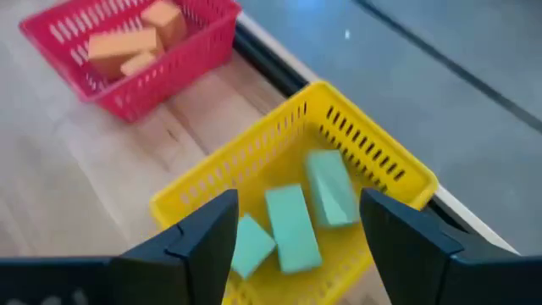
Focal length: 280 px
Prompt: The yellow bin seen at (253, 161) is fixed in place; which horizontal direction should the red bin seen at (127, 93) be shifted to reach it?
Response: Right.

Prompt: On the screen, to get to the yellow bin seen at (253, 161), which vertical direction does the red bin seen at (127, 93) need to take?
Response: Down.

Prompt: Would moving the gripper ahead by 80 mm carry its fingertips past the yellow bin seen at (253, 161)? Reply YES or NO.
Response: NO.

